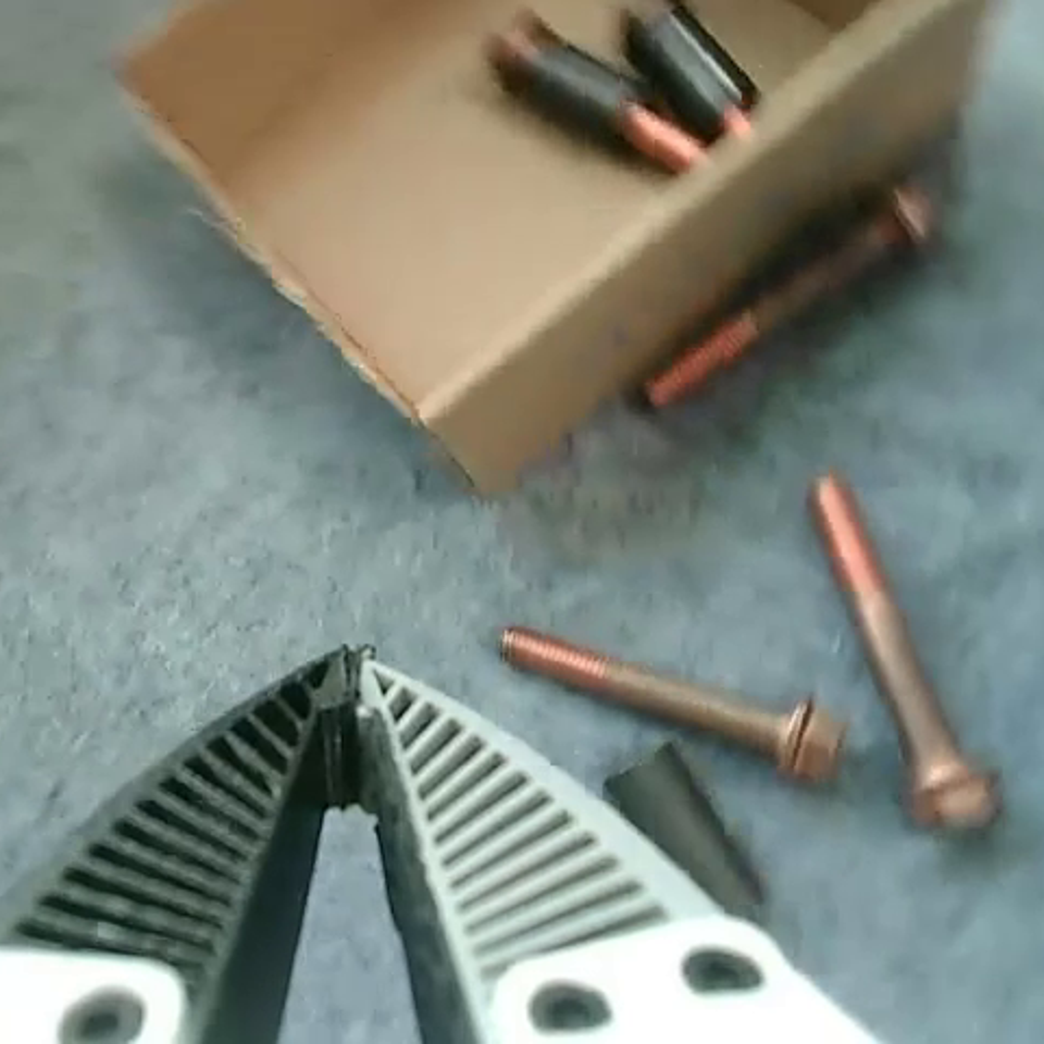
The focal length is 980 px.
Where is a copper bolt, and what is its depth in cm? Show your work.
Pixel: (805, 738)
Endpoints: (516, 667), (841, 749)
Apparent span = √((841 - 516)² + (749 - 667)²) = 335 px
True span ≈ 7.1 cm
Depth = focal length · true span / apparent span = 980 · 7.1 / 335 = 20.8 cm
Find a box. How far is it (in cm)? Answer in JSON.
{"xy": [501, 270], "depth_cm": 26.3}
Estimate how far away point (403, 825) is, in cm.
10.3
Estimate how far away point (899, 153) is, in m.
0.232
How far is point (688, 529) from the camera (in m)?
0.226
